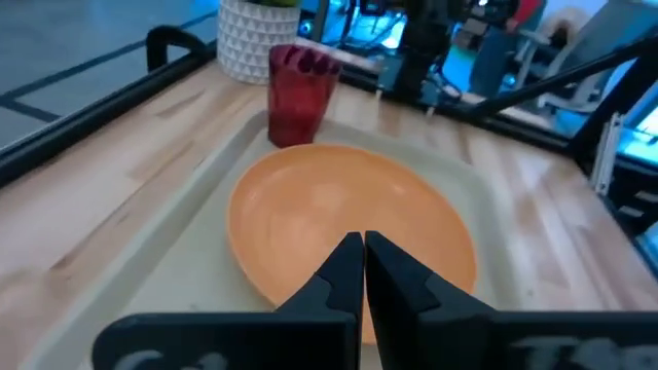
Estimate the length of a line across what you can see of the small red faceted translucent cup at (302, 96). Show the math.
Actual size ≈ 7.5 cm
Endpoints: (268, 95), (330, 97)
Apparent size = √((330 - 268)² + (97 - 95)²) = 62 px
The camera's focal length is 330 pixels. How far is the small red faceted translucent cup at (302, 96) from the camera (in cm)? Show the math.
Distance = focal length × actual size / apparent size = 330 × 7.5 / 62 = 39.9 cm
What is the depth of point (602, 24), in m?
2.181
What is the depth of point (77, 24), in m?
2.642
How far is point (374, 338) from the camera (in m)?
0.247
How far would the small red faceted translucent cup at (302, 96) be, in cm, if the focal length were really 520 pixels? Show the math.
Distance = focal length × actual size / apparent size = 520 × 7.5 / 62 = 62.9 cm
